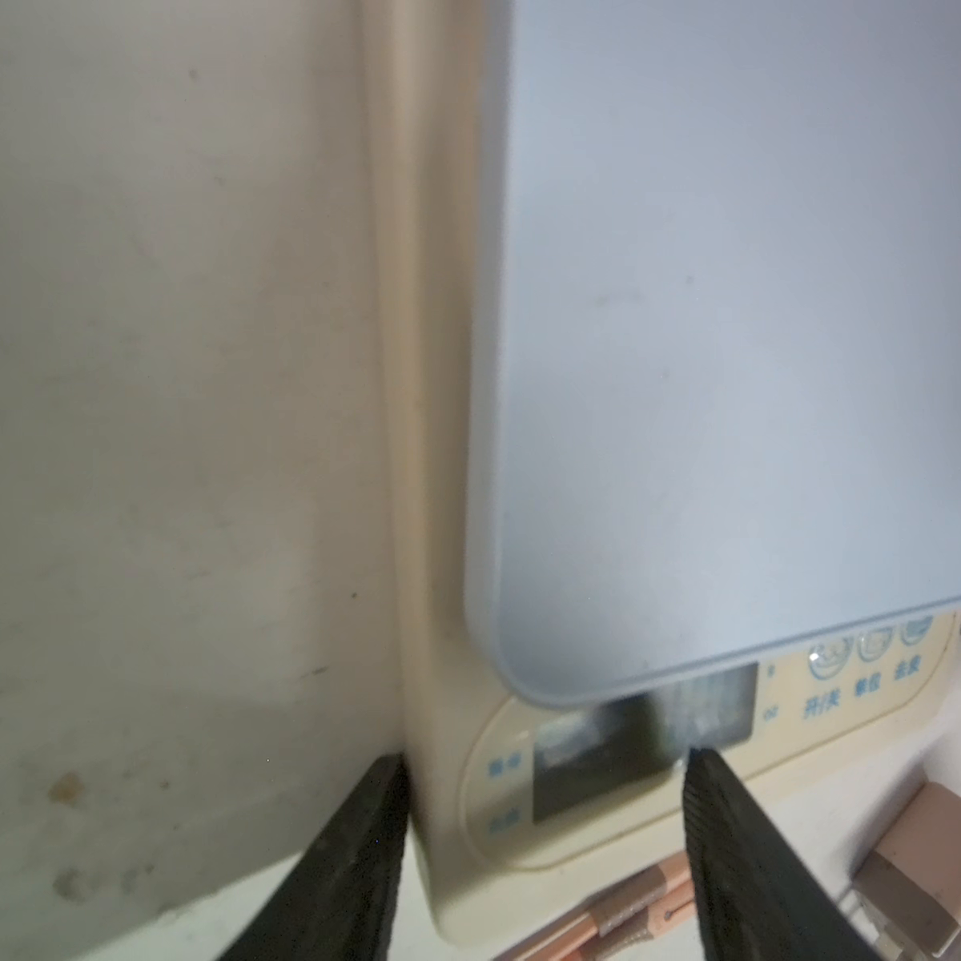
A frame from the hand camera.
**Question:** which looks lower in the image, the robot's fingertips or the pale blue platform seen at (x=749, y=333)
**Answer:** the robot's fingertips

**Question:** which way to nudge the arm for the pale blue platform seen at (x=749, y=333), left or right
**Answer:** right

